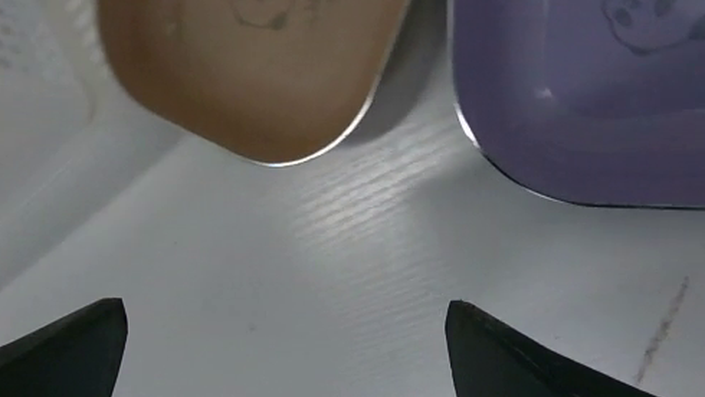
Is the purple plate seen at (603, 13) left or right of the gripper, and by how much (cm)? Return JSON. Positive means left.
=> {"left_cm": -11.1}
Tell me the distance from the camera to the purple plate. Report lengths in cm. Return JSON.
=> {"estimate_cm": 19.8}
